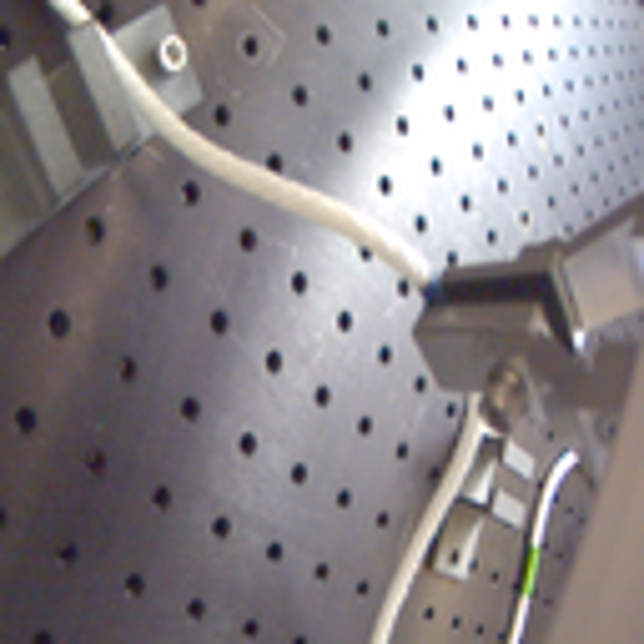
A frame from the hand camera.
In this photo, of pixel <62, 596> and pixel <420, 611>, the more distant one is pixel <420, 611>.
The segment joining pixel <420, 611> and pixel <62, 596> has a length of 17 centimetres.
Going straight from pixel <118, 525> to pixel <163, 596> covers 3 centimetres.
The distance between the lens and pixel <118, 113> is 13 centimetres.
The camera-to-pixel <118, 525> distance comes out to 16 centimetres.
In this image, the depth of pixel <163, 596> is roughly 17 centimetres.
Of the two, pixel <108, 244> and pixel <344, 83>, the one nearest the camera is pixel <108, 244>.
